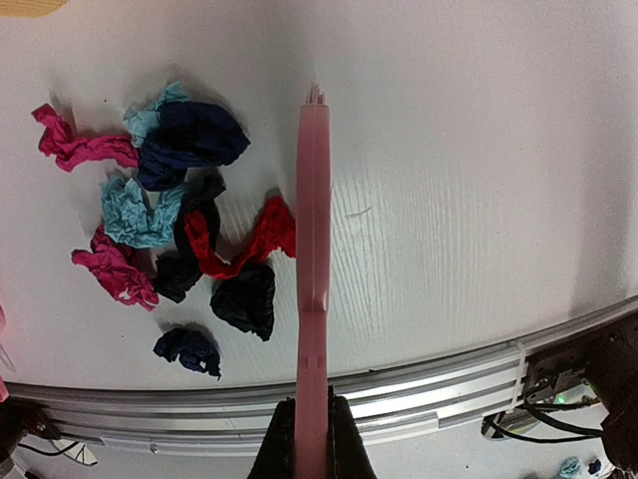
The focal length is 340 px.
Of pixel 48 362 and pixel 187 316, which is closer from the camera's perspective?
pixel 187 316

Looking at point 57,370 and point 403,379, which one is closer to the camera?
point 403,379

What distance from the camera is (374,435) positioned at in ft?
0.995

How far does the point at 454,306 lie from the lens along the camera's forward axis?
261mm

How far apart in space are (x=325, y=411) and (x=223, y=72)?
20.2 cm

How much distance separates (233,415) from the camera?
0.301m

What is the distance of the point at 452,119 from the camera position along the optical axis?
0.206 meters

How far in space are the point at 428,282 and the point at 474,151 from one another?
0.342 feet

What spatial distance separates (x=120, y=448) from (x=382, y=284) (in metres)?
0.393

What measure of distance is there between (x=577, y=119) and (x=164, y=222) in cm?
31.9

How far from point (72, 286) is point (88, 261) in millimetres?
69

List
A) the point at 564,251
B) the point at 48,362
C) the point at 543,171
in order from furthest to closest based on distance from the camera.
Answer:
the point at 48,362 → the point at 564,251 → the point at 543,171

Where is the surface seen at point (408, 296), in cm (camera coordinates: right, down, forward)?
(7.5, 4.4, 25.8)

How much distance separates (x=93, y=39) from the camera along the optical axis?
0.185 meters

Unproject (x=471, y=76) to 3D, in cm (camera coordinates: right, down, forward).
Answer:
(10.6, -10.9, 19.4)

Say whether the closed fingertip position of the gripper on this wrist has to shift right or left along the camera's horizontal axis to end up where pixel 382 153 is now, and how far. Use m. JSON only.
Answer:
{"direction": "right", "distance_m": 0.047}

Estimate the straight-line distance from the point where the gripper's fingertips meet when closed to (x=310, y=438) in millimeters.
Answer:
24

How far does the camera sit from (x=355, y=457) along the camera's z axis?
0.063 metres

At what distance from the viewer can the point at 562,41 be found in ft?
0.579

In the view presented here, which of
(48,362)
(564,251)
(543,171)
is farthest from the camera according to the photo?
(48,362)

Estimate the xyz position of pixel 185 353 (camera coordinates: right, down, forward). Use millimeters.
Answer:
(-105, 94, 262)

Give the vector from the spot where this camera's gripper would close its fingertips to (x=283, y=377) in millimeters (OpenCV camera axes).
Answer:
(-25, 72, 199)

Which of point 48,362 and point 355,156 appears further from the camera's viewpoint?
point 48,362

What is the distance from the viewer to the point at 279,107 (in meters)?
0.207

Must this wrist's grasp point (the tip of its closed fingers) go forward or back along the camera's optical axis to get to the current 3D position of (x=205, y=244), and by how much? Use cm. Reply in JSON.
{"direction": "forward", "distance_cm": 12.4}

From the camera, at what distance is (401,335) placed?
272 mm

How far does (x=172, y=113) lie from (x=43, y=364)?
355mm
